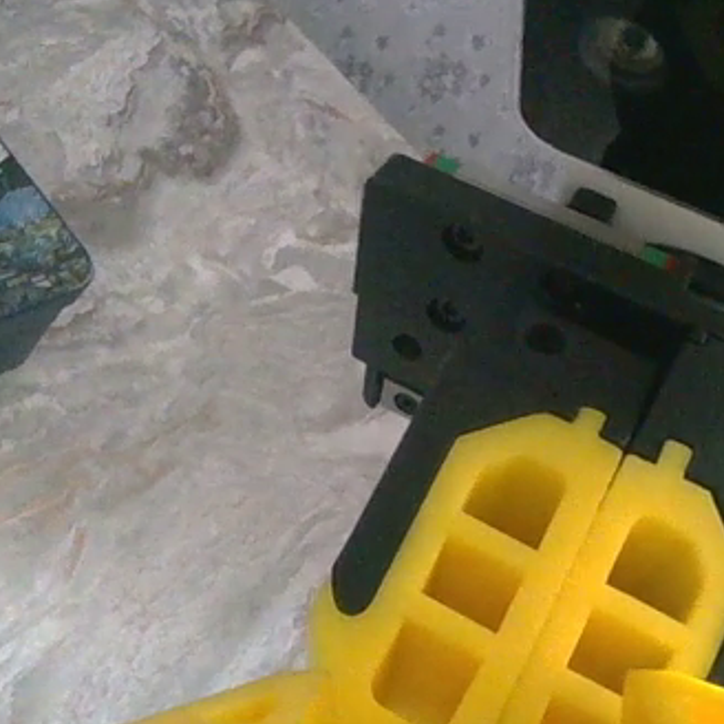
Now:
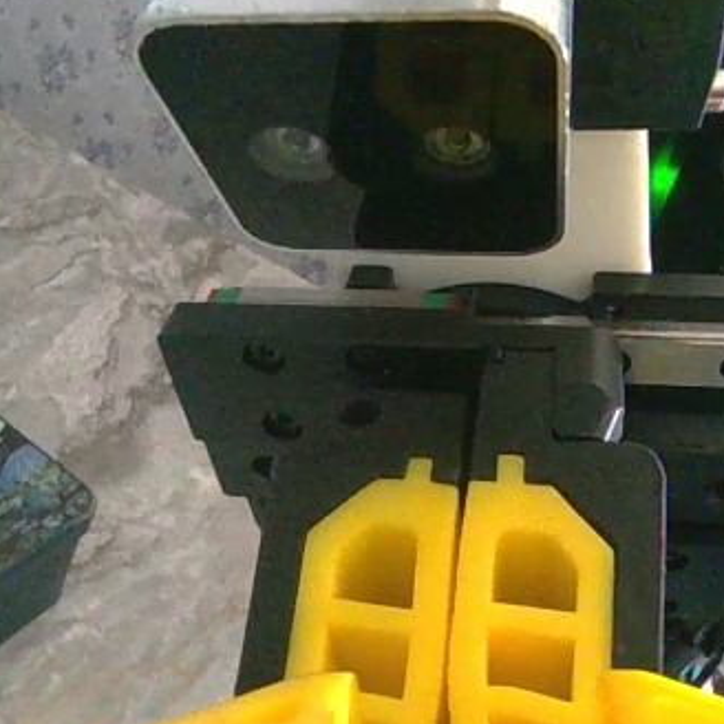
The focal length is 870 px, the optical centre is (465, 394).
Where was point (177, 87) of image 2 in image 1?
moved
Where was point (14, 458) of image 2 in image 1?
[12, 196]
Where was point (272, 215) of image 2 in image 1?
moved
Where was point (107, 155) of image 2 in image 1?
out of view
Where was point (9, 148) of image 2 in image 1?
out of view
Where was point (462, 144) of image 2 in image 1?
moved
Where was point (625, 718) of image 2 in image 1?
on the gripper
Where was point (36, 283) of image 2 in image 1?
out of view
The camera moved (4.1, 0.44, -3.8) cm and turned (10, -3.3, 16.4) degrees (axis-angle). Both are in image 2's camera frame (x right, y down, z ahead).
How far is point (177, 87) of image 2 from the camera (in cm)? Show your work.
Match in image 1: it moved, so can't triangulate
Depth ~ 8.7 cm
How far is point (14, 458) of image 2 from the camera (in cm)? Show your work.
Match in image 1: (12, 196)
Lens distortion: small
With the camera's turn undone = (12, 196) rotated by (-10, 3.3, -16.4) degrees = (64, 475)
Shift in x = 64 - 14 = 50 px
Pixels from centre = 64 - 465 = -401 px
Depth = (focal length * move right - pixels from centre * move ahead) / shift = (870 * 4.1 - (-401) * (-3.8)) / 50 = (3567 - 1523.8) / 50 = 2043.2 / 50 = 40.9 cm
